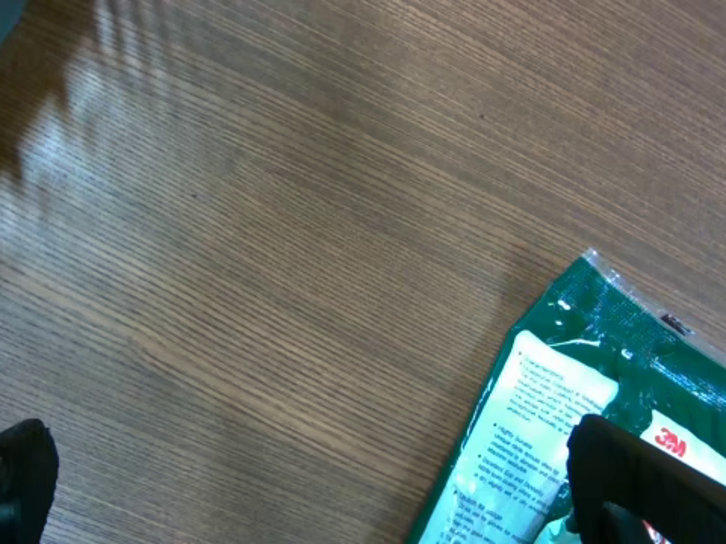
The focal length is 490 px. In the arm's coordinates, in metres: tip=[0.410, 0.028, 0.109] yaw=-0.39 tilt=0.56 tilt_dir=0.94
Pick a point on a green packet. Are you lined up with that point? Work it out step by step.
Green packet: pixel (599, 355)
Going straight down, the gripper lands at: (270, 373)
Offset right in the image ≈ 0.152 m
Offset up in the image ≈ 0.007 m
Image right, in the arm's axes = (cos(yaw), sin(yaw)) = (cos(-0.39), sin(-0.39)) = (0.925, -0.380)
Image up, in the arm's axes = (-sin(yaw), cos(yaw)) = (0.380, 0.925)
Move = offset right × image right + offset up × image up = 0.152 × (0.925, -0.380) + 0.007 × (0.380, 0.925) = (0.143, -0.051) m
Goal = tip + move = (0.410, 0.028) + (0.143, -0.051) = (0.553, -0.023) m
Length of the move = √(0.143² + (-0.051)²) = 0.152 m
Lined up (within 0.02 m)? 0.152 ≥ 0.02, so no
